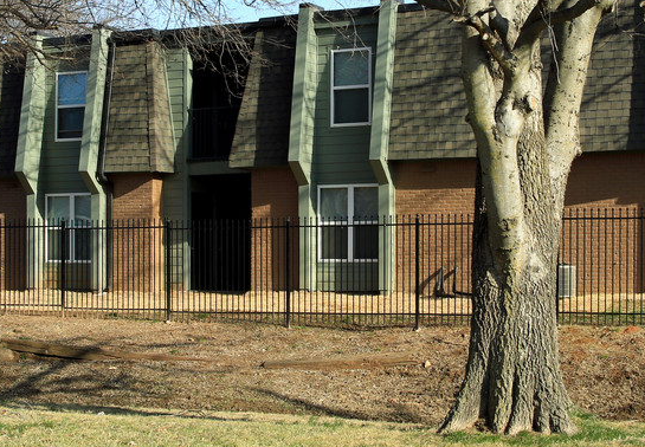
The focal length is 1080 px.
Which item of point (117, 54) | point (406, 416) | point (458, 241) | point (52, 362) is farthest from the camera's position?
point (117, 54)

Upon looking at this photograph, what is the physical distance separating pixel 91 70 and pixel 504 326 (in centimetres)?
1632

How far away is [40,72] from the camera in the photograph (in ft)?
81.3

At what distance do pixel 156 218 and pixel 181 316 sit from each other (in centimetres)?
483

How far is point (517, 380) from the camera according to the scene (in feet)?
33.0

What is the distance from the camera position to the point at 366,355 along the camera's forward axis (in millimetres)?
15593

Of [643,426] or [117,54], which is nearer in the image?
[643,426]

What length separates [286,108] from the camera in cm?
2262

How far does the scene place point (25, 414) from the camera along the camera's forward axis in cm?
1239

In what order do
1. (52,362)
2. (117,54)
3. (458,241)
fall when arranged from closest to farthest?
1. (52,362)
2. (458,241)
3. (117,54)

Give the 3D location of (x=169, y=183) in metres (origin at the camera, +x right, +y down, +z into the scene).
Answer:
(-3.43, -0.90, 24.24)

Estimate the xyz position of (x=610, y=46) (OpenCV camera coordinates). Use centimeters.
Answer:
(529, -325, 1956)

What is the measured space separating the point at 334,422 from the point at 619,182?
976cm

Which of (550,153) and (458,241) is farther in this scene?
(458,241)

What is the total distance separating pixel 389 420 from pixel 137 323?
7471 mm

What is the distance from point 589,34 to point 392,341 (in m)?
7.08

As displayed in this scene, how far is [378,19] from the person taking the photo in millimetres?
21801

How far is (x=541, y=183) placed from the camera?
10051mm

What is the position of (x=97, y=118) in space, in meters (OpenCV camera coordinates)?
(-4.98, -2.32, 23.79)

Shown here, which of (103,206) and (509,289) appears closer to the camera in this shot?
(509,289)

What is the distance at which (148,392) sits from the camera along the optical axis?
15.1m

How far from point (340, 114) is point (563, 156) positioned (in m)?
12.3

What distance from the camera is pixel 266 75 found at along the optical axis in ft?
75.6
